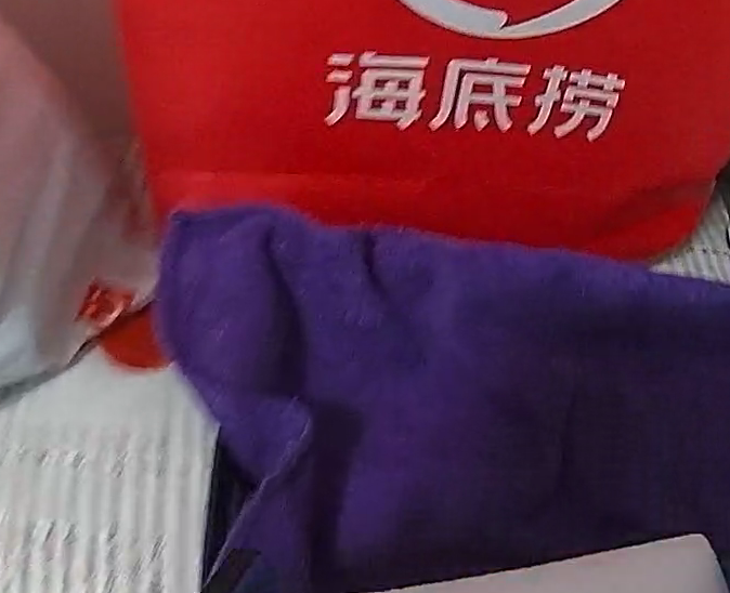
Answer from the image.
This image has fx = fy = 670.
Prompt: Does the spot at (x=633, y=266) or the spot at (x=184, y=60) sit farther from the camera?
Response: the spot at (x=633, y=266)

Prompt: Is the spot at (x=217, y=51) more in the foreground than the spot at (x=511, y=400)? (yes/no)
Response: yes

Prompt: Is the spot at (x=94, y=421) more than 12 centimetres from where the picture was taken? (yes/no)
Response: yes

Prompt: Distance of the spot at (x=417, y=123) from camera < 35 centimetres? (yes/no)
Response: yes

